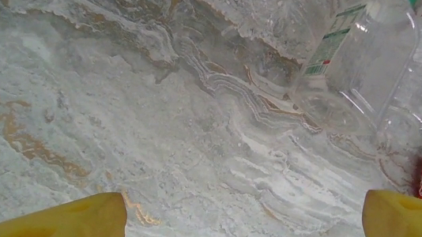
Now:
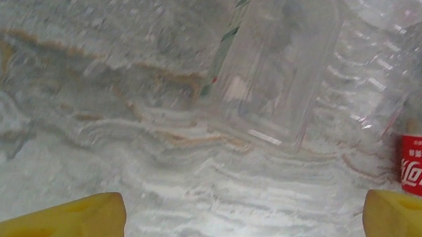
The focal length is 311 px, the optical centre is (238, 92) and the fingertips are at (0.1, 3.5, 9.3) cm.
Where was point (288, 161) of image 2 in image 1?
[342, 151]
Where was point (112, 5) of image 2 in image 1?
out of view
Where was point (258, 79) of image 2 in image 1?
[356, 71]
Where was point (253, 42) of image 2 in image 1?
[358, 41]
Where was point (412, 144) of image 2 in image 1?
out of view
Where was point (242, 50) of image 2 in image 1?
[350, 44]
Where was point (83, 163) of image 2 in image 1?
[205, 104]
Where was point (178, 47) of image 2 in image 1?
[286, 36]
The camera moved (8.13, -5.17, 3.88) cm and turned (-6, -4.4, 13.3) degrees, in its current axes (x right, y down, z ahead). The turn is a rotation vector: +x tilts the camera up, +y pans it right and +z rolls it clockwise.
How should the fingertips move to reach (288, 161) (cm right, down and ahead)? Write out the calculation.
Match in image 1: (342, 151)
Lens distortion: small
With the camera's turn undone = (342, 151) rotated by (6, 4.4, -13.3) degrees = (375, 91)
Shift in x = 375 - 288 = 87 px
Pixels from centre = 375 - 238 = 137 px
Depth = (focal length * move right - pixels from centre * move ahead) / shift = (311 * 8.13 - 137 * 3.88) / 87 = (2528.43 - 531.56) / 87 = 1996.87 / 87 = 23.0 cm
Right of the camera = (x - centre x) * depth / focal length = (288 - 238) * 23.0 / 311 = 3.7 cm
Down from the camera = (y - centre y) * depth / focal length = (161 - 92) * 23.0 / 311 = 5.1 cm
Offset = (right, down, depth) - fingertips = (3.7, 5.1, 23.0) - (0.1, 3.5, 9.3) = (3.6, 1.6, 13.7) cm
Would the fingertips close on that exact spot? no
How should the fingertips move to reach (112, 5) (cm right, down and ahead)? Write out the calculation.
Match in image 1: out of view, so can't triangulate
Depth by eye ≈ 18.5 cm
Right of the camera = (x - centre x) * depth / focal length = (112 - 238) * 18.5 / 311 = -7.5 cm
Down from the camera = (y - centre y) * depth / focal length = (5 - 92) * 18.5 / 311 = -5.2 cm
Offset = (right, down, depth) - fingertips = (-7.5, -5.2, 18.5) - (0.1, 3.5, 9.3) = (-7.6, -8.7, 9.2) cm
Would the fingertips close on that exact spot? no
